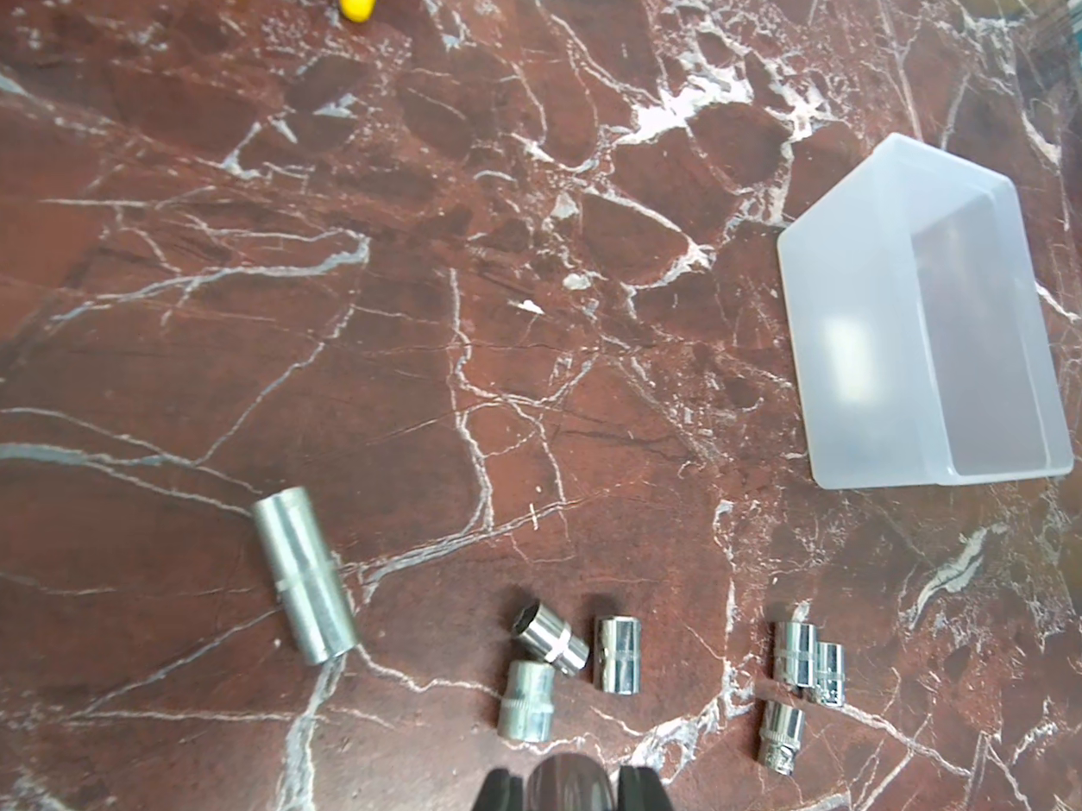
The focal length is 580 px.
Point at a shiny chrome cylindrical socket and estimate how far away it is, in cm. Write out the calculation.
Location: (296, 548)
Edge pixels: (277, 493), (332, 657)
Size in pixels = √((332 − 277)² + (657 − 493)²) = 173 px
True size ≈ 4.7 cm
Depth = focal length × true size ÷ size in pixels = 580 × 4.7 ÷ 173 = 15.8 cm
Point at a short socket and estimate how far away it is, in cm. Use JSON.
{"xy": [618, 631], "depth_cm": 21.5}
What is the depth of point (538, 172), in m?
0.25
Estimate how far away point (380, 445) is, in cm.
19.8
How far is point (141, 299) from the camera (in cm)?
17.2
